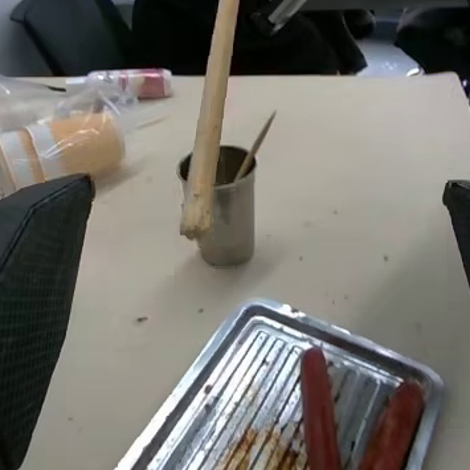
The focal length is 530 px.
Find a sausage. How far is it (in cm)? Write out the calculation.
Location: (387, 452)
Edge pixels: (377, 427), (411, 441)
Span in pixels = √((411 - 377)² + (441 - 427)²) = 37 px
Real span ≈ 1.8 cm
Distance = focal length × real span / span in pixels = 530 × 1.8 / 37 = 25.8 cm
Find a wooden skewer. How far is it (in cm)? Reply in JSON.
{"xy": [199, 188], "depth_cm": 13.8}
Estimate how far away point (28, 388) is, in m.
0.070
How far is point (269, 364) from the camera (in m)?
0.339
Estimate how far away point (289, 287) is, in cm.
40.8
